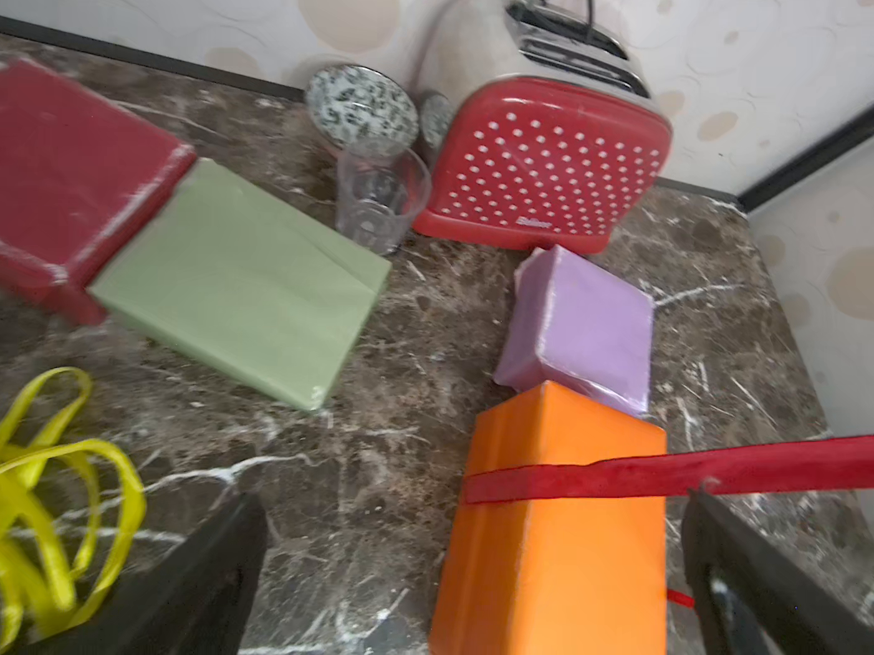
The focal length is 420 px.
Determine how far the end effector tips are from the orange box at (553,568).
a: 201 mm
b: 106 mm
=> a
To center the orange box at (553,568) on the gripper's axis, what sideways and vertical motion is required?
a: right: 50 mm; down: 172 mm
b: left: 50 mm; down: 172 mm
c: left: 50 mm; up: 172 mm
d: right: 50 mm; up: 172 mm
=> a
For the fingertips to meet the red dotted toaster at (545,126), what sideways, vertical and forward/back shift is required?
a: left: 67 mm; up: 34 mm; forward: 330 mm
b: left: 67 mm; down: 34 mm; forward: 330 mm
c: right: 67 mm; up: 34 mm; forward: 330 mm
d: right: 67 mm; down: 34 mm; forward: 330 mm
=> c
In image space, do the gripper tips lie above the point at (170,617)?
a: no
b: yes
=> b
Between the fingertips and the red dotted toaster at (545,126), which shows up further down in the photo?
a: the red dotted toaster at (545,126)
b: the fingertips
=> b
